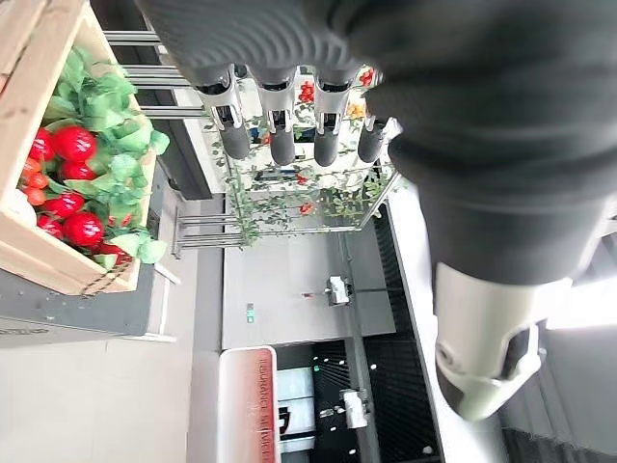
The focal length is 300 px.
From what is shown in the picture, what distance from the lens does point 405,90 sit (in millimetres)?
60

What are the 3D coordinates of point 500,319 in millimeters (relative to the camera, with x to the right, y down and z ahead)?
(44, 17, 72)

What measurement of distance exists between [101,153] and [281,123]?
0.378 meters

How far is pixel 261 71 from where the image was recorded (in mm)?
94

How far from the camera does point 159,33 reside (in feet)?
0.232

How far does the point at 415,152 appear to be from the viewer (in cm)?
6.6

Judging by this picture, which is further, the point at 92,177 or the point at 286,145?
the point at 92,177

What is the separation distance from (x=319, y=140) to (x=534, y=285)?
0.443 feet

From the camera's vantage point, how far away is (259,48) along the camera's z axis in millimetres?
71

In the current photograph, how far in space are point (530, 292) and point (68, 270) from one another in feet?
1.614

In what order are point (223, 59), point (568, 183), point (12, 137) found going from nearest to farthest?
point (568, 183) → point (223, 59) → point (12, 137)

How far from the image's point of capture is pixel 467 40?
1.86 inches

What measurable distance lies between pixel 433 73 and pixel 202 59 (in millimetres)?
56

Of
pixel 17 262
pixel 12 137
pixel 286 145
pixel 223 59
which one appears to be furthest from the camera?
pixel 17 262

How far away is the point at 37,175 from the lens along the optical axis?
346 mm

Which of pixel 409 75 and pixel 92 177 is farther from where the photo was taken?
pixel 92 177

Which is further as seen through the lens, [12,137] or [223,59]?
[12,137]

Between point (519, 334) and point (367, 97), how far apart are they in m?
0.069

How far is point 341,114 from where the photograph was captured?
0.148m

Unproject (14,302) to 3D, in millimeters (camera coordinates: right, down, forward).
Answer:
(-410, 73, 410)

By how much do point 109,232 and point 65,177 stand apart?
0.086m

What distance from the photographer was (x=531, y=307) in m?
0.069

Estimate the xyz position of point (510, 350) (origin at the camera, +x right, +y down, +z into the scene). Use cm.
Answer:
(4.9, 2.6, 7.7)
